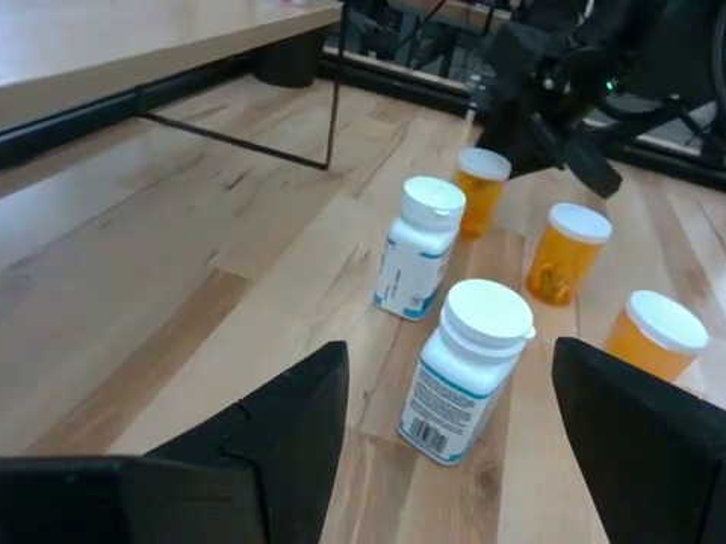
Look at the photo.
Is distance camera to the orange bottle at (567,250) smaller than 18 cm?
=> no
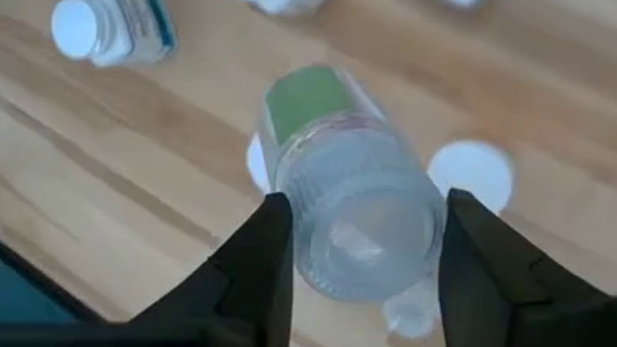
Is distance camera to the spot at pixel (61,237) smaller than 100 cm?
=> yes
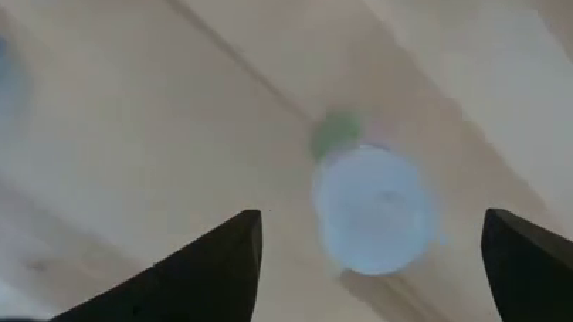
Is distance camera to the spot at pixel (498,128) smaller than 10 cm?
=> no
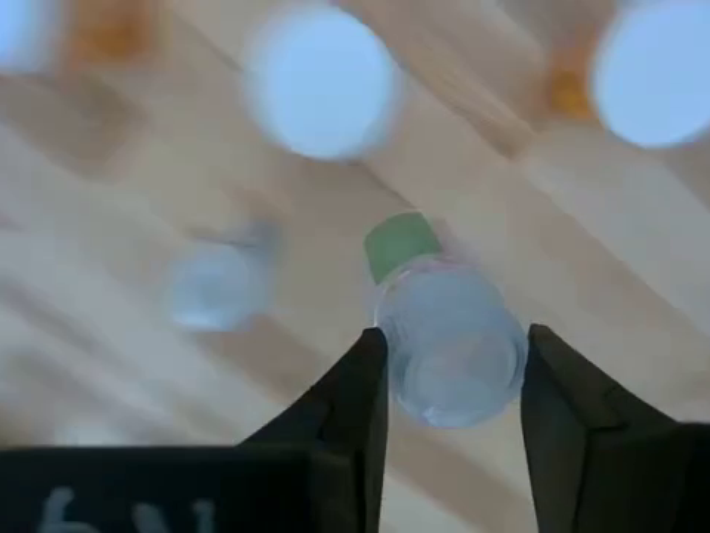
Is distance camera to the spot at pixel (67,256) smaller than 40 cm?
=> yes
